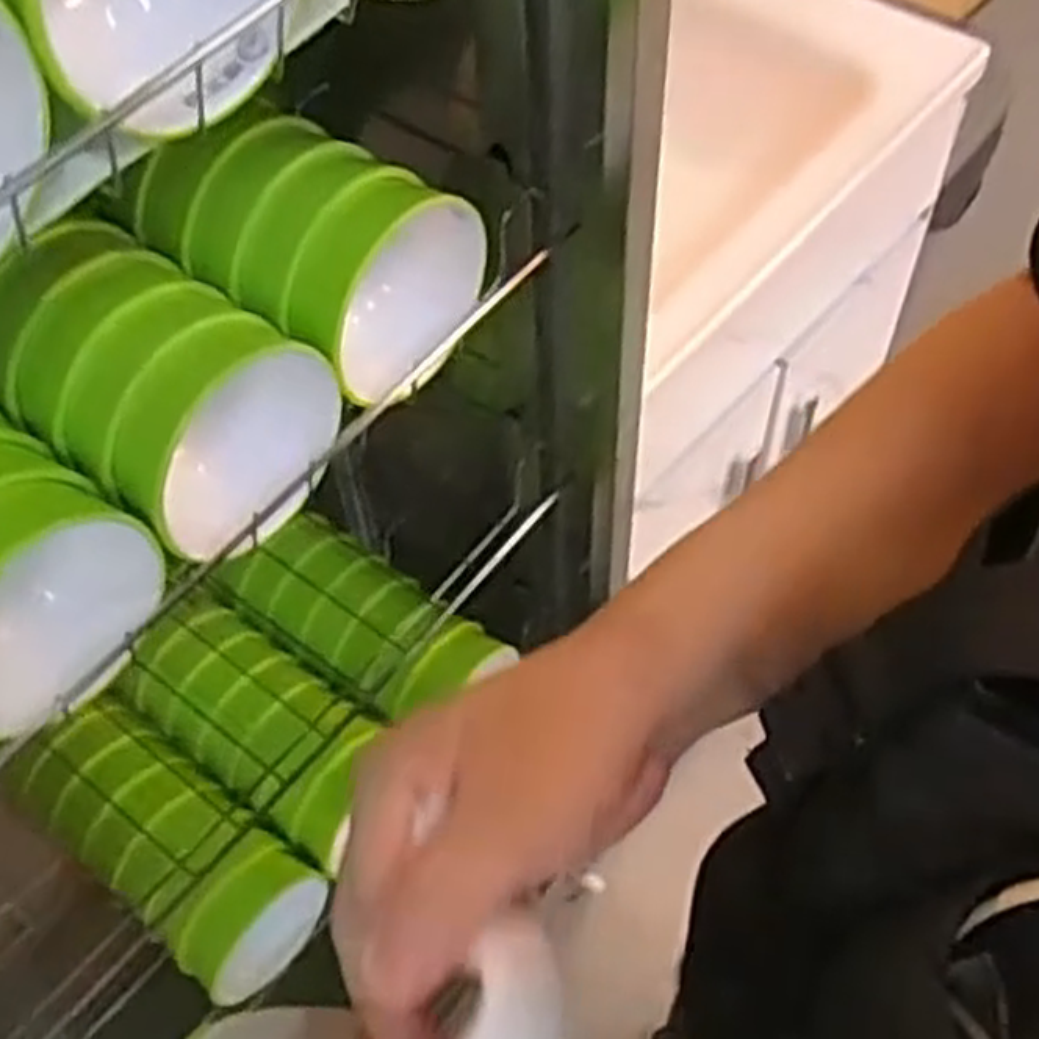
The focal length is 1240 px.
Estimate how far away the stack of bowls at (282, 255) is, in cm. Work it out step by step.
Edge pixels: (162, 145), (430, 349)
Physical size: about 17.1 cm
Size in the image = sqrt((430 - 162)^2 + (349 - 145)^2) = 337 px
Distance = focal length * physical size / size in the image = 1240 * 17.1 / 337 = 62.9 cm
